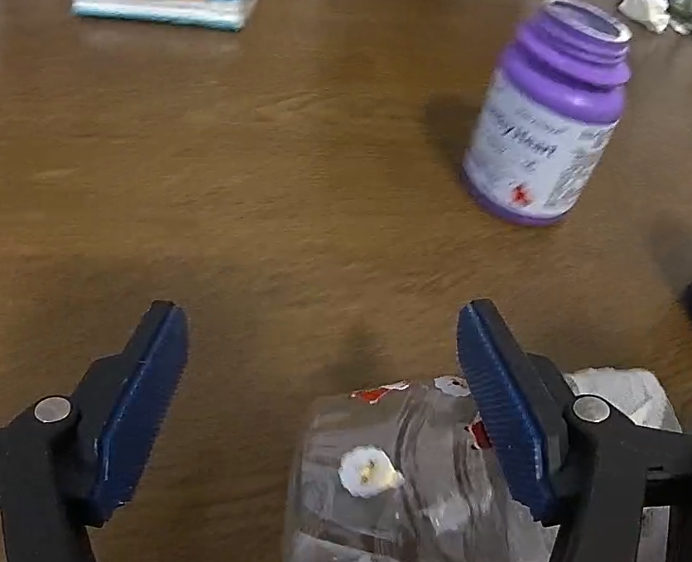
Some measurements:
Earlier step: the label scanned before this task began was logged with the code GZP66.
1. Distance between the brown table at (159, 180) and the purple bottle at (552, 122) please
Report lengths in cm.
About 17.3 cm.
2. The purple bottle at (552, 122) — depth in cm?
Roughly 18.9 cm from the viewpoint.
3. How far into the scene is the brown table at (159, 180), counting from the camera in cm?
21.7 cm or so.
4. Give me the range from the camera to the point at (213, 130). Report lengths in cm.
About 24.3 cm from the camera.
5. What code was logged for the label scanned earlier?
The code was GZP66.
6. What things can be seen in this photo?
A purple bottle with a white label, a clear plastic-looking object with flower and red designs, some crumpled white material, part of a white and blue object, and two dark gripper fingers are in view on a brown surface.
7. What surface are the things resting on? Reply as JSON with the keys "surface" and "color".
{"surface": "table", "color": "brown"}
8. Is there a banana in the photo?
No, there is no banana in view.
